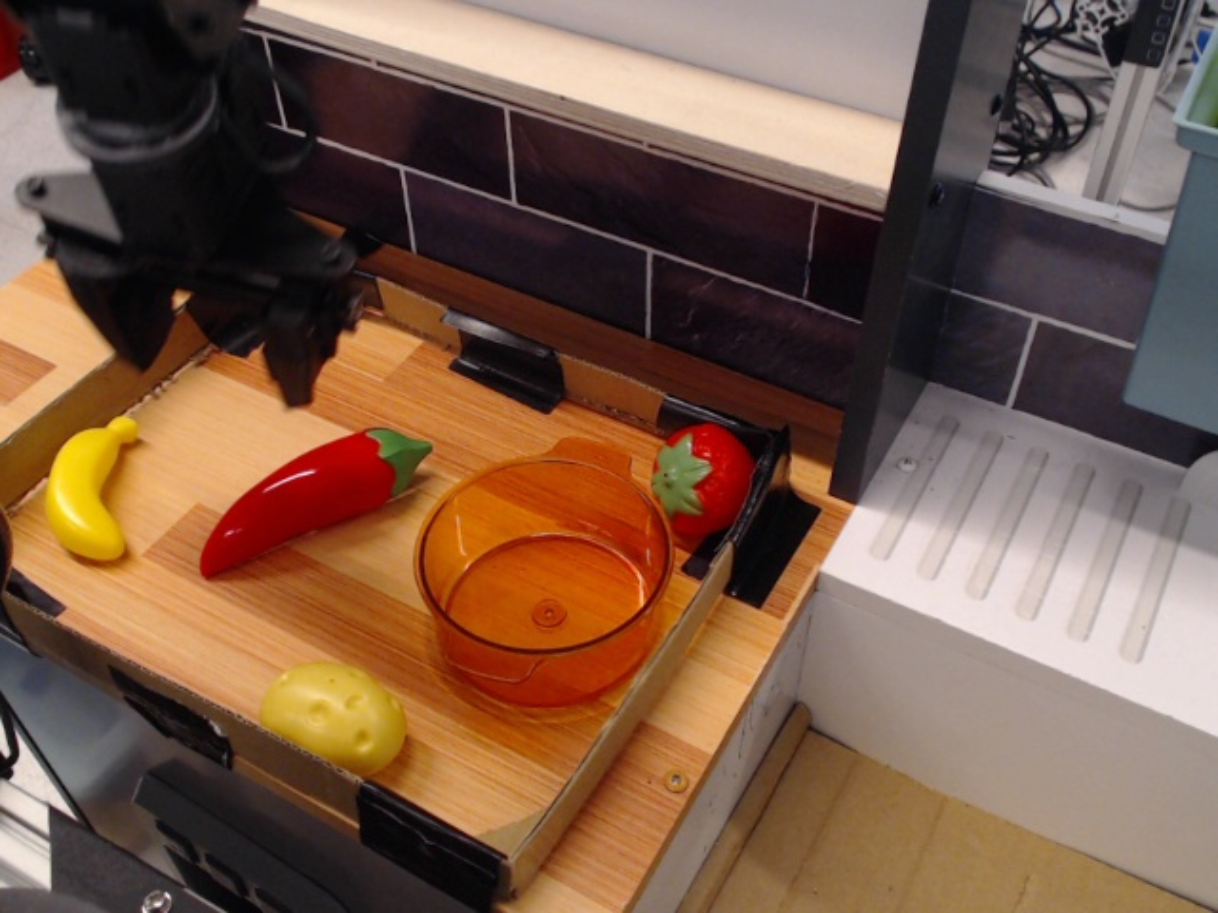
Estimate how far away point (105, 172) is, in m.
0.31
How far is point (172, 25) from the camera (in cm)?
26.8
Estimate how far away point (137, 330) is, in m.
0.38
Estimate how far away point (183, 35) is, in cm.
27.5
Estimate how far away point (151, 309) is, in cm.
38.5
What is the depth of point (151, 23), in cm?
27.4
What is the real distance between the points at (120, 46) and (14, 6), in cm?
2.9
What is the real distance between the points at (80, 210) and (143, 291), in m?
0.04
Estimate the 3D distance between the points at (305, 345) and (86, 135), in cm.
8.6
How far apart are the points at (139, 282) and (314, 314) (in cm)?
5.8
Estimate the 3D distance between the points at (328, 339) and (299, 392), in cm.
2.2
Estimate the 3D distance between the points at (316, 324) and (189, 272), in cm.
4.1
